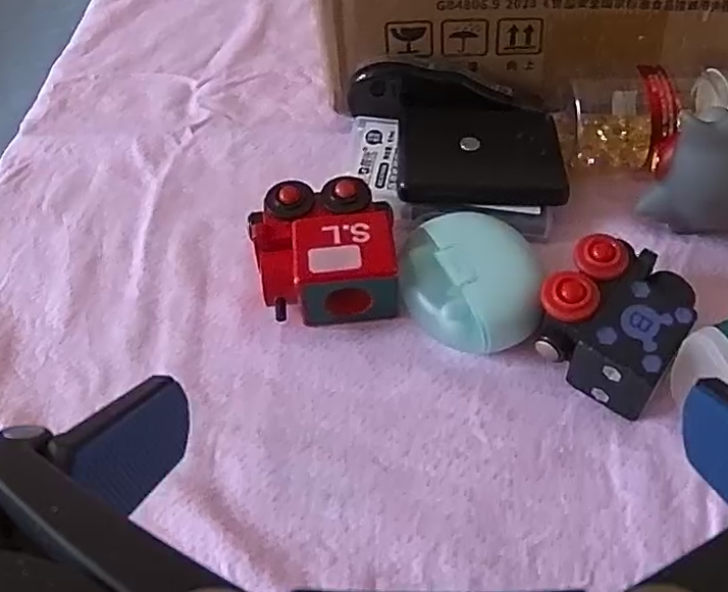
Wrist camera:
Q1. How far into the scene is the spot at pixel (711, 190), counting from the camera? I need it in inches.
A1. about 10.4 inches

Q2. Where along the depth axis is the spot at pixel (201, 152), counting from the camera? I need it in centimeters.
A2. about 34.3 centimeters

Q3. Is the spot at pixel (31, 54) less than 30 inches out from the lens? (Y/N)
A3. Y

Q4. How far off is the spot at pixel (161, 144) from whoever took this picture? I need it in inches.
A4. about 13.6 inches

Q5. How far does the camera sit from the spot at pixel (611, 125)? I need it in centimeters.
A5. about 29.0 centimeters

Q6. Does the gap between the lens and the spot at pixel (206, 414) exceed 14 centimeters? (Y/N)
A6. Y

